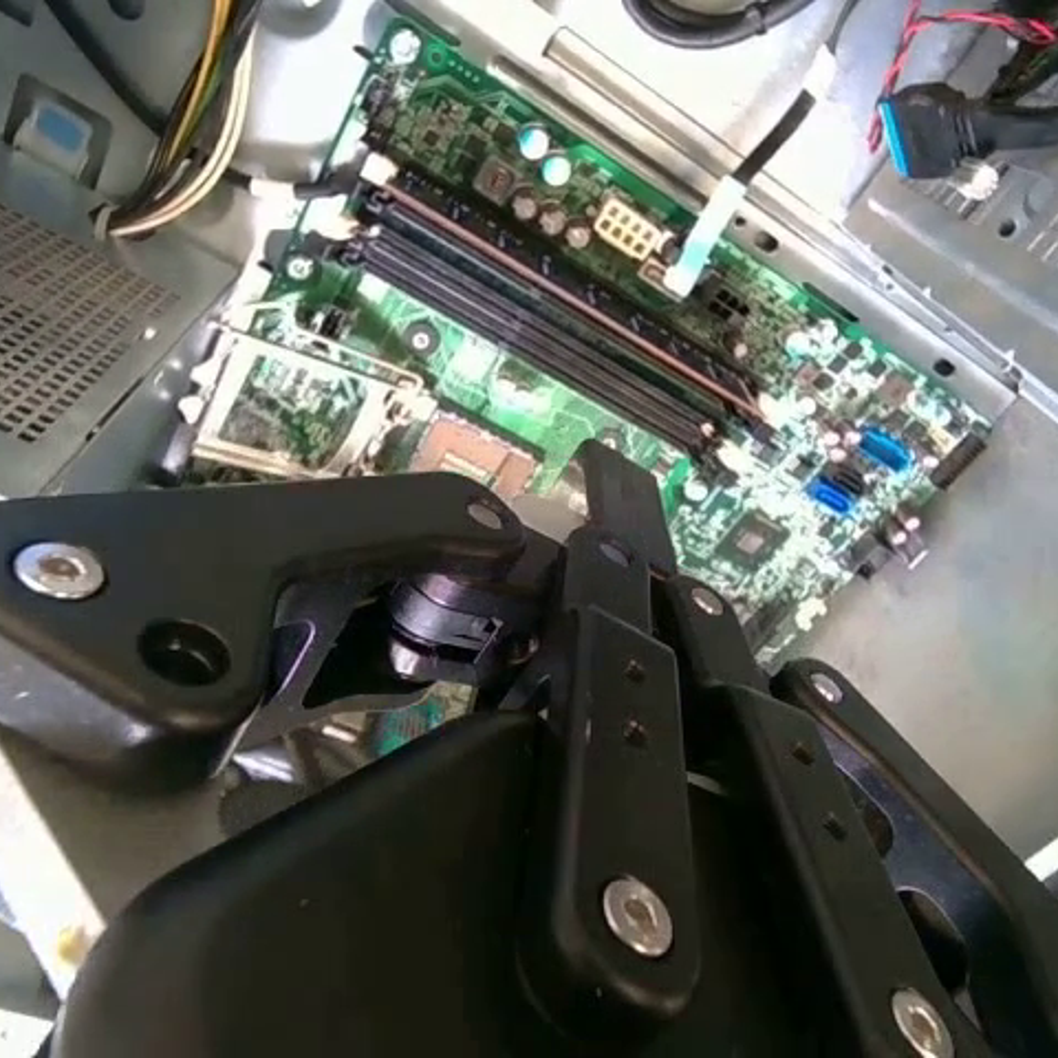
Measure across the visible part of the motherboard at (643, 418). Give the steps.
Real size ~ 24.7 cm
Edge pixels: (294, 240), (918, 559)
Size in the image = sqrt((918 - 294)**2 + (559 - 240)**2) = 701 px
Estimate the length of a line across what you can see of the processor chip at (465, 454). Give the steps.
Real size ~ 3.9 cm
Edge pixels: (424, 441), (529, 475)
Size in the image = sqrt((529 - 424)**2 + (475 - 441)**2) = 110 px
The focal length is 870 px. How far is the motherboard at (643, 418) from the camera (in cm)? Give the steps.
Distance = focal length * real size / size in the image = 870 * 24.7 / 701 = 30.7 cm
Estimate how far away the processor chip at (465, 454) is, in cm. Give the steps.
Distance = focal length * real size / size in the image = 870 * 3.9 / 110 = 30.8 cm
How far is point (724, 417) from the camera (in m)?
0.307
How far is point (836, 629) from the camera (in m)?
0.354
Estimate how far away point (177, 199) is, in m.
0.252
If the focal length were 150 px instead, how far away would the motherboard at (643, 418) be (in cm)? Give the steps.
Distance = focal length * real size / size in the image = 150 * 24.7 / 701 = 5.3 cm
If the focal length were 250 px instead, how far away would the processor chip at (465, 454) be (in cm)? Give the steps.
Distance = focal length * real size / size in the image = 250 * 3.9 / 110 = 8.9 cm
